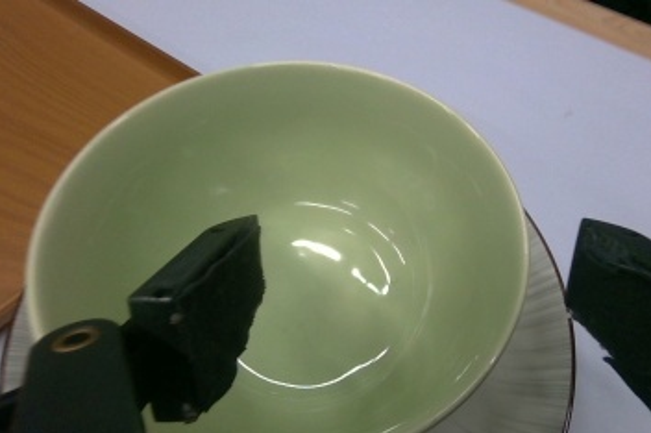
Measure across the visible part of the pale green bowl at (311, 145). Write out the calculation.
True size ≈ 12.1 cm
Edge pixels: (30, 253), (526, 253)
Size in pixels = 526 - 30 = 496 px
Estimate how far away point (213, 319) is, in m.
0.073
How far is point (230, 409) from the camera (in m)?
0.131
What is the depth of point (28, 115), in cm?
20.4
